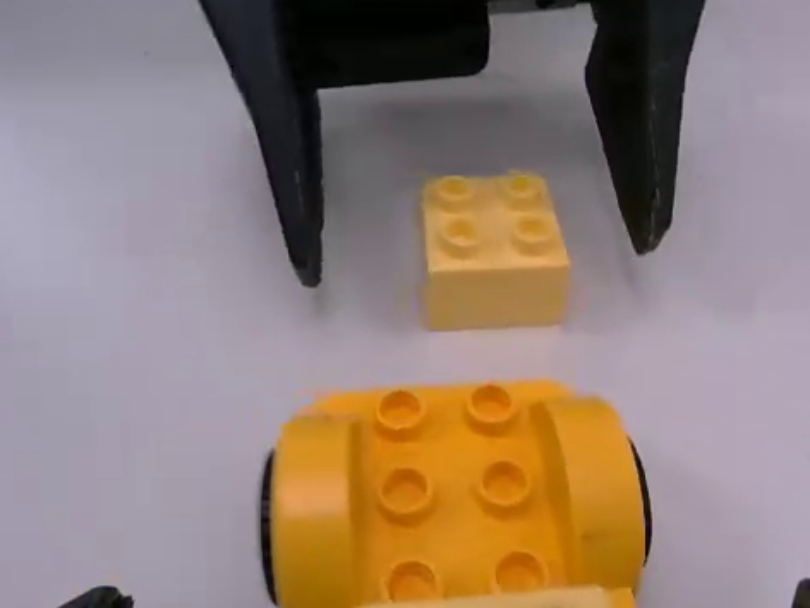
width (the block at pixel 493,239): 3 cm
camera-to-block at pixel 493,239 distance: 15 cm
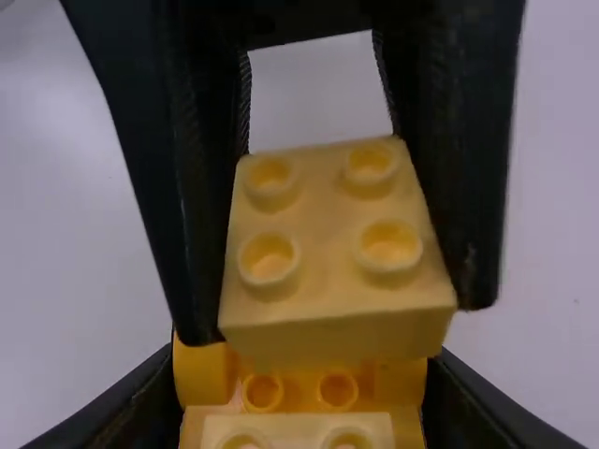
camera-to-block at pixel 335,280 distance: 6 cm
